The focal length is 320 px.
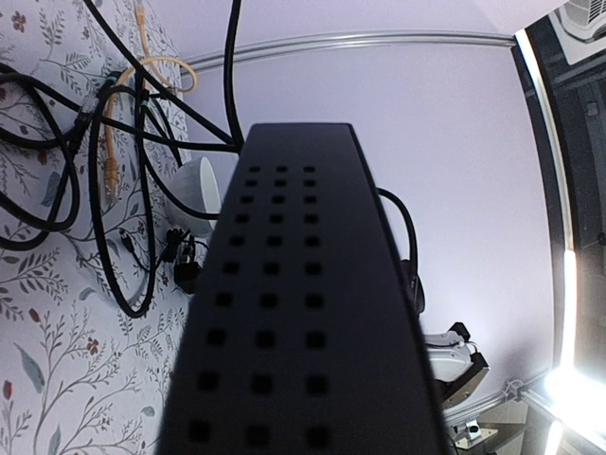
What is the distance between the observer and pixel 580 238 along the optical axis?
1.579m

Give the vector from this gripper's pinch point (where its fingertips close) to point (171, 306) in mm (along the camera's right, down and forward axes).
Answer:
(-160, 52, 278)

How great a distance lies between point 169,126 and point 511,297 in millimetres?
926

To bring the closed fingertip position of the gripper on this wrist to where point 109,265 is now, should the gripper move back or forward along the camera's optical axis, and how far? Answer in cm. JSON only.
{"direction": "forward", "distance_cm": 10.9}

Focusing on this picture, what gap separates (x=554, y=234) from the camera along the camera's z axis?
5.889 ft

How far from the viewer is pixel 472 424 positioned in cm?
71.9

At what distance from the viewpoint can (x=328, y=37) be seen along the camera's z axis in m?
0.683

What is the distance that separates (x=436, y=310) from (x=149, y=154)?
714 millimetres

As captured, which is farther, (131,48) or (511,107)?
(511,107)

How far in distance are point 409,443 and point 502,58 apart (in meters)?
1.050

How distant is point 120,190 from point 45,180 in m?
0.119

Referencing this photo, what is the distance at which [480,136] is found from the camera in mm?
738

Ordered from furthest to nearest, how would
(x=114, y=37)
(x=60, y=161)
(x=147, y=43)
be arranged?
(x=147, y=43) > (x=114, y=37) > (x=60, y=161)

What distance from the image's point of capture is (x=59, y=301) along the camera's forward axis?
16.5cm

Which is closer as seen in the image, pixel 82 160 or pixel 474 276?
pixel 82 160

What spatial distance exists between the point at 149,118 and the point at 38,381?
0.362 m

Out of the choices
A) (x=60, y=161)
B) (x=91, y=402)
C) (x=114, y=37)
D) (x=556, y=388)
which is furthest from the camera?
(x=556, y=388)

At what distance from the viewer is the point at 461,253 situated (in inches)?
29.16

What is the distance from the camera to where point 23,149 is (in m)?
0.148

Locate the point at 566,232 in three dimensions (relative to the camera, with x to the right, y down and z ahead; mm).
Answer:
(1753, 65, 1622)

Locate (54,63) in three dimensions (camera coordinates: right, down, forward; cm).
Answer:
(-19.2, -12.4, 18.0)

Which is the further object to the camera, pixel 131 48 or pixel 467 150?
pixel 467 150

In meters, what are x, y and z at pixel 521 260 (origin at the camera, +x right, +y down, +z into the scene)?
(0.621, 0.105, 0.757)

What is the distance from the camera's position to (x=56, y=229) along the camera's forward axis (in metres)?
0.160

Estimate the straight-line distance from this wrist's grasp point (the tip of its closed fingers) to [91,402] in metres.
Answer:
0.175

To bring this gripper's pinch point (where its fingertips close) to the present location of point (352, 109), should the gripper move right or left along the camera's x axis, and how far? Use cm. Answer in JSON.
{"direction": "right", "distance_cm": 12.2}

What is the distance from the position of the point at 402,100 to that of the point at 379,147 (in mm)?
139
